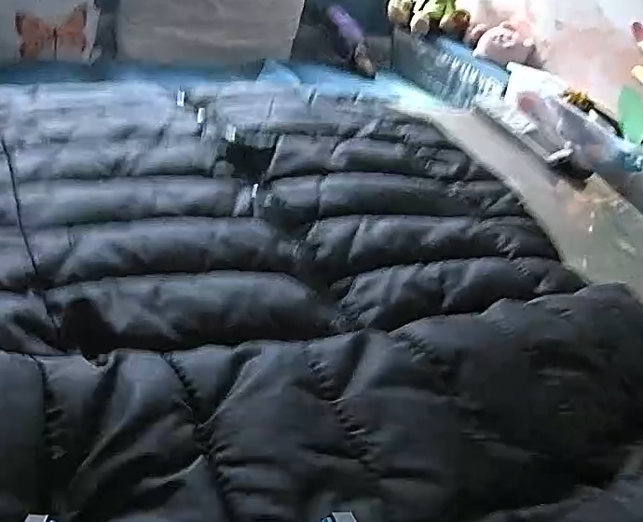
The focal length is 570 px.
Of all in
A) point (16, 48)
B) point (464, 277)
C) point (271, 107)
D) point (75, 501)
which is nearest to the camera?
point (75, 501)

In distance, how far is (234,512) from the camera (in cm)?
18.9

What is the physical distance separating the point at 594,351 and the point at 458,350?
0.098 m

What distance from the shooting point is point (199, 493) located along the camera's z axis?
0.192 meters

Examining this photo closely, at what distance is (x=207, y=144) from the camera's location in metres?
0.457

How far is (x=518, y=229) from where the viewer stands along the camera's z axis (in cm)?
49.4

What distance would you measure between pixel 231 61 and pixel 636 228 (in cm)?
191.1

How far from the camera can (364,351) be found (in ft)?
0.933

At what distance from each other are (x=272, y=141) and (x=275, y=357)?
0.895 ft

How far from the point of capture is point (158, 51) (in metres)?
2.191

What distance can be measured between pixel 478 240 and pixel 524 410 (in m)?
0.200

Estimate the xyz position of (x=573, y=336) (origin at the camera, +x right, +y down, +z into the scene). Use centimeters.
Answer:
(15.4, 3.7, 32.0)

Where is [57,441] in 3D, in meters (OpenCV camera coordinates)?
(-0.095, 0.064, 0.182)

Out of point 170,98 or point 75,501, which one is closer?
point 75,501

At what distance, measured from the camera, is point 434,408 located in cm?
26.1

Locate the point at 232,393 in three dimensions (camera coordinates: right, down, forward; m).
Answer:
(-0.038, 0.057, 0.237)

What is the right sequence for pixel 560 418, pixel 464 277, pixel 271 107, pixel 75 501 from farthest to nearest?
pixel 271 107, pixel 464 277, pixel 560 418, pixel 75 501

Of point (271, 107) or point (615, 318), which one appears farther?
point (271, 107)

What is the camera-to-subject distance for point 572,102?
1.880 m

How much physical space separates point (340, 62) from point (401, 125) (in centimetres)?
209.4

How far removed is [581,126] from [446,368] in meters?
1.816

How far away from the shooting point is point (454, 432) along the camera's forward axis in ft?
0.836
